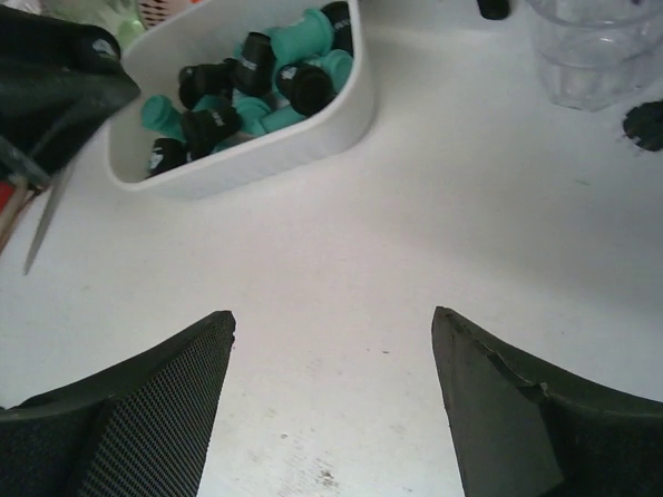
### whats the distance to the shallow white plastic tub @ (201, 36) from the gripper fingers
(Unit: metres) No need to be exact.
~0.36 meters.

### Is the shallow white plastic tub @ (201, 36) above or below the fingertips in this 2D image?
Above.

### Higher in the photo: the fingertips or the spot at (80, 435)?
The fingertips.

